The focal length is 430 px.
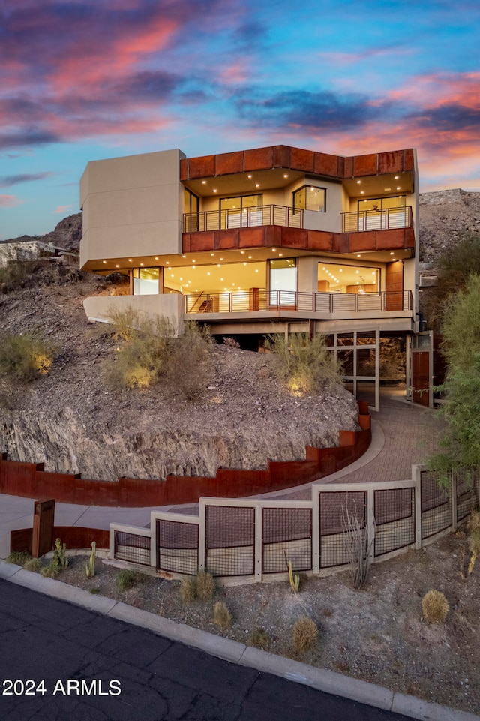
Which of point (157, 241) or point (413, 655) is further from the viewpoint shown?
point (157, 241)

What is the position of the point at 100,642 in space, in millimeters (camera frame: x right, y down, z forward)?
(-1798, 3644, 5566)

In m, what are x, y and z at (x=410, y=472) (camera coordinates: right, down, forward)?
(4.22, 2.76, 10.65)

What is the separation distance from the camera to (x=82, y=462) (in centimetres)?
1218

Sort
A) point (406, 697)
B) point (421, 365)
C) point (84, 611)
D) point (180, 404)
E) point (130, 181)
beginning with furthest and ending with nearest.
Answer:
point (130, 181) → point (421, 365) → point (180, 404) → point (84, 611) → point (406, 697)

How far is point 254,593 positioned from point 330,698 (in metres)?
1.89

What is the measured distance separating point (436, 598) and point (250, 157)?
19.4 meters

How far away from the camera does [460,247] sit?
92.4 ft

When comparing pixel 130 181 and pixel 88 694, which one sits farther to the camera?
pixel 130 181

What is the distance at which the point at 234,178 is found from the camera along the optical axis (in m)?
20.9

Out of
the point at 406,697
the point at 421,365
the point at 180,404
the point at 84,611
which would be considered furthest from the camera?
the point at 421,365

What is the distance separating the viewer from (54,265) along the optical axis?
29781 millimetres

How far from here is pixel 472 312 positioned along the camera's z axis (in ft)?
41.6

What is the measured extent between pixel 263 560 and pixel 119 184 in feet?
65.9

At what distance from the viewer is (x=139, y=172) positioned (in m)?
21.4

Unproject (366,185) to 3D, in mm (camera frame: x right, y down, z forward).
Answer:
(6336, -8761, 21594)

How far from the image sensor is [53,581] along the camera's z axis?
277 inches

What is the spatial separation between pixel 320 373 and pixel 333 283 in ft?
39.8

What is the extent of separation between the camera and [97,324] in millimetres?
20344

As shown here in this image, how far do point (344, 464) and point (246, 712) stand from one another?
764 centimetres

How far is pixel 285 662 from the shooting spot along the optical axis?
204 inches

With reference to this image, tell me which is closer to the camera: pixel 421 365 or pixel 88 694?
pixel 88 694

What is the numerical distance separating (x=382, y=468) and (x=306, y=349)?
5.00 m
